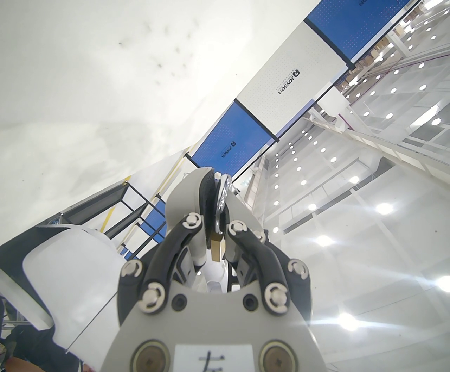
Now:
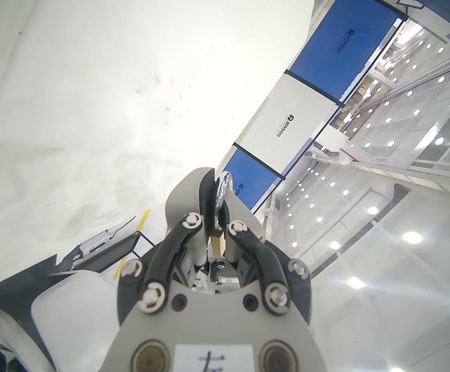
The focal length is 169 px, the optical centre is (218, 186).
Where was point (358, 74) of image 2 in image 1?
[376, 34]
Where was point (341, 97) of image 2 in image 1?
[353, 58]
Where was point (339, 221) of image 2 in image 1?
[321, 185]
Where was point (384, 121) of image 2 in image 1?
[388, 91]
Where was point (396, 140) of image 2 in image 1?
[395, 113]
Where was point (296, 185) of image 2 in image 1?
[288, 146]
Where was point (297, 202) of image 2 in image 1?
[286, 163]
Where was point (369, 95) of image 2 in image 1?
[381, 59]
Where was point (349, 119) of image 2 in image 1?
[355, 82]
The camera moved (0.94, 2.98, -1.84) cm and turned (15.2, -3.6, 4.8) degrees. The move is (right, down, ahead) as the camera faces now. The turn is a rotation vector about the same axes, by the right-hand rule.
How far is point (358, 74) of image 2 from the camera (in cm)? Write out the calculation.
Match in image 1: (376, 34)
Lens distortion: too large to triangulate
Depth by eye ≈ 230.3 cm
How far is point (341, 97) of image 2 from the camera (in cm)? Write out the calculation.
Match in image 1: (353, 58)
Lens distortion: too large to triangulate
Depth by eye ≈ 245.0 cm
